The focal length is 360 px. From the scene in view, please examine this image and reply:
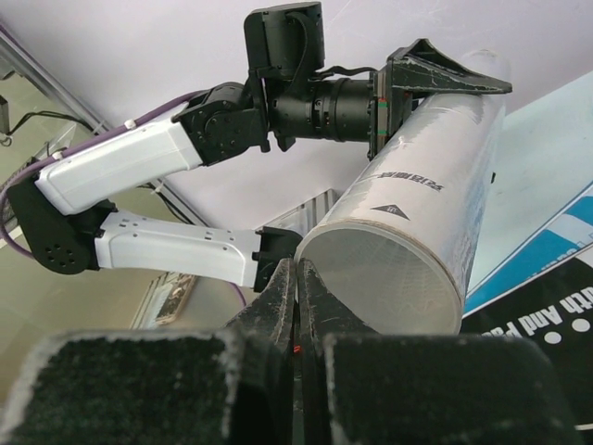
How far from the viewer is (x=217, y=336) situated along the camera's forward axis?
0.034 m

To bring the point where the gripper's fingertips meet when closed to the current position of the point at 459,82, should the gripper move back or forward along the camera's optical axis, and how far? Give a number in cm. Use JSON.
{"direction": "forward", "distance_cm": 10.0}

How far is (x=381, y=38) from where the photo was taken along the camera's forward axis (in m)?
0.598

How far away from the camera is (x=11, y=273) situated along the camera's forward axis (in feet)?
3.005

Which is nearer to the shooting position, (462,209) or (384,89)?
(462,209)

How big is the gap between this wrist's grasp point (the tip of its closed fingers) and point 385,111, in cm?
18.5

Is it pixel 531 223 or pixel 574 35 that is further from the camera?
pixel 574 35

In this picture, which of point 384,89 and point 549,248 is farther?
point 549,248

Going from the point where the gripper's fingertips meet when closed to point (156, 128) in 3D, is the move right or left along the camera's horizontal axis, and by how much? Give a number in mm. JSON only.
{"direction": "left", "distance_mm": 139}

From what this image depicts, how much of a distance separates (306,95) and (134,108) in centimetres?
47.8

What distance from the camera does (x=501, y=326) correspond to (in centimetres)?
34.3

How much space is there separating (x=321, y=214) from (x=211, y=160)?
0.395m

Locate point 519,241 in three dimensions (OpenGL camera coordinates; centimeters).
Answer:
(25.9, -2.0, -42.5)

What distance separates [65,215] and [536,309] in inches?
19.56

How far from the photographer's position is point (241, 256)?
0.446 metres

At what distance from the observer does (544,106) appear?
1.861 ft

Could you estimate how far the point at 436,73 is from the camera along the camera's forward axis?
0.833 feet

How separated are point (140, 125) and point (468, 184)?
0.326m

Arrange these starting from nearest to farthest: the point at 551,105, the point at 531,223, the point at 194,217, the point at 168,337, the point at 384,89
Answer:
the point at 168,337, the point at 384,89, the point at 531,223, the point at 551,105, the point at 194,217

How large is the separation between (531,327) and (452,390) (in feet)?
1.198

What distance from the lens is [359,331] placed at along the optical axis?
0.077m

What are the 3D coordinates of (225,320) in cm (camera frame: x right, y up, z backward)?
(-14.0, -17.8, -67.3)

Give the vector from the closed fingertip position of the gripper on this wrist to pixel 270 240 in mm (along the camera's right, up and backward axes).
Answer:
(-39, -4, -328)

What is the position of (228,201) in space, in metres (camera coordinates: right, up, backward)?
(-0.164, 0.052, -0.821)

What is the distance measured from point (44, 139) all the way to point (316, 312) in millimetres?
795

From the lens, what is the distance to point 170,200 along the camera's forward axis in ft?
2.570

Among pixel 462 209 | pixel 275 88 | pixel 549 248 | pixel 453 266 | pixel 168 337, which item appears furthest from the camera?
pixel 549 248
